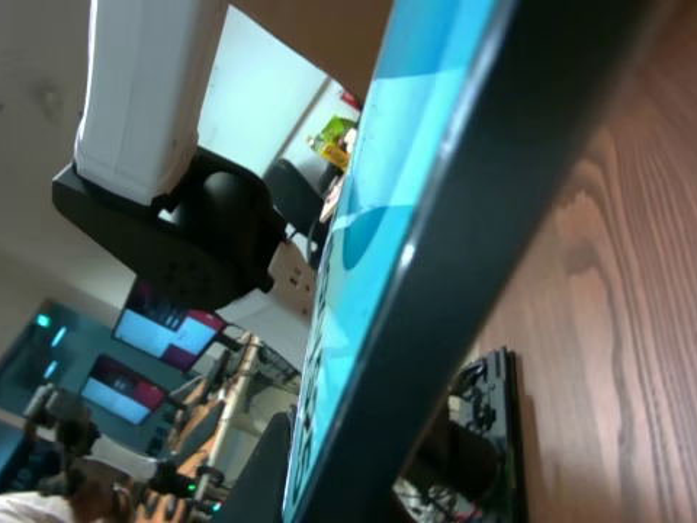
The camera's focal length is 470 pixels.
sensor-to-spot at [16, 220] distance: 3624 millimeters
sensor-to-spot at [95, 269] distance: 3872 millimeters
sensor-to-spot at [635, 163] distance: 573 millimeters
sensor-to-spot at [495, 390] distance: 554 millimeters
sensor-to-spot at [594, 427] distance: 443 millimeters
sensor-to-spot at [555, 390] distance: 503 millimeters
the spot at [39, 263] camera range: 3830 millimeters
